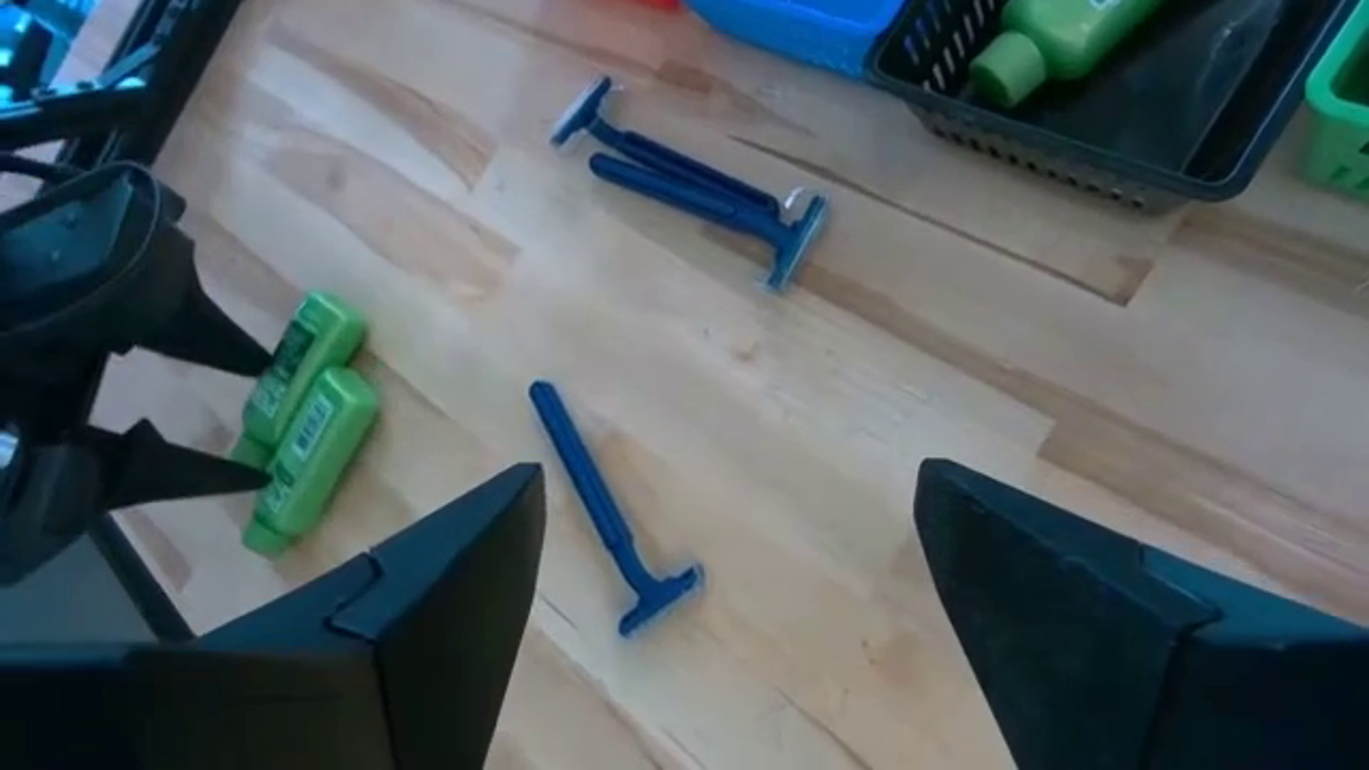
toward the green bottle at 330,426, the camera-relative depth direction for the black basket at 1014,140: farther
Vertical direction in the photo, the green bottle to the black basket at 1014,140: up.
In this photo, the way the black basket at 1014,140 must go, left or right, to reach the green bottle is left.
